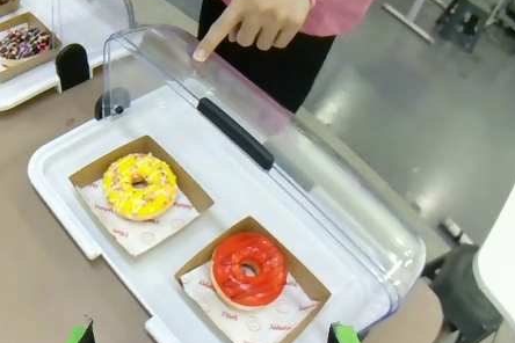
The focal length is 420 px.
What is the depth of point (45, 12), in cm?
72.8
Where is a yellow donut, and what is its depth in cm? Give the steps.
Pixel: (139, 181)
Opposite edges: (109, 202), (171, 171)
Apparent span = sqrt((171 - 109)**2 + (202 - 171)**2) = 69 px
Physical span ~ 9.0 cm
Depth = focal length * physical span / apparent span = 420 * 9.0 / 69 = 54.8 cm
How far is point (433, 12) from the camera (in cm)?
304.1
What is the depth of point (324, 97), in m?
2.10
